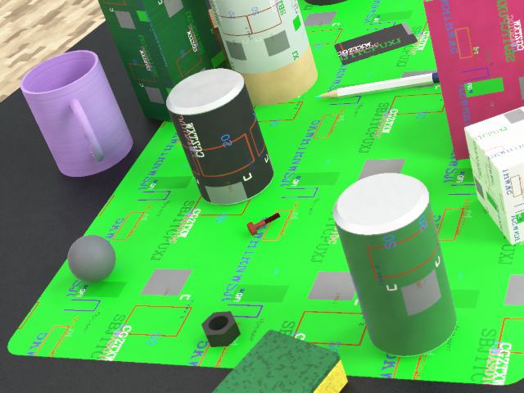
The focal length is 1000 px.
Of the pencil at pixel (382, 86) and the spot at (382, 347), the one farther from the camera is the pencil at pixel (382, 86).
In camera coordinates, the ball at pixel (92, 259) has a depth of 87.5 cm.
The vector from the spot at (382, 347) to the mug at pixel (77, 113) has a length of 42.7 cm.
